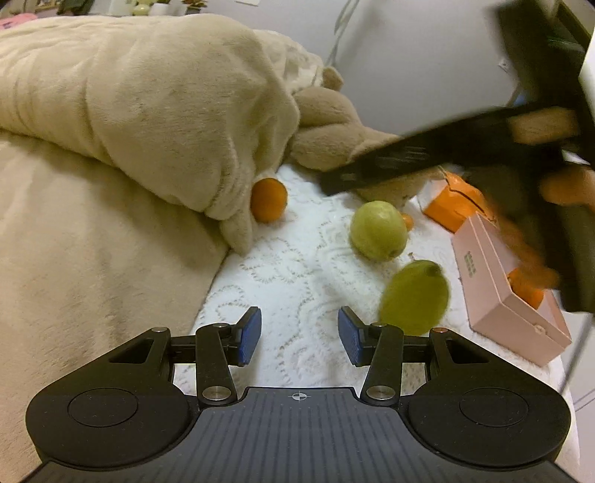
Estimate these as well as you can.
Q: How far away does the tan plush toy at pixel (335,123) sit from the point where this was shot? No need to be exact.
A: 34 centimeters.
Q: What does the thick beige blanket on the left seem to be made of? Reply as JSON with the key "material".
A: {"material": "soft plush fabric"}
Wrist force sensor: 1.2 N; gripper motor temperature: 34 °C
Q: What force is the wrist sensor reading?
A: 1.2 N
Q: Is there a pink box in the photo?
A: Yes, there is.
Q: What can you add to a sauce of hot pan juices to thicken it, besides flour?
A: Cornstarch mixed with cold water
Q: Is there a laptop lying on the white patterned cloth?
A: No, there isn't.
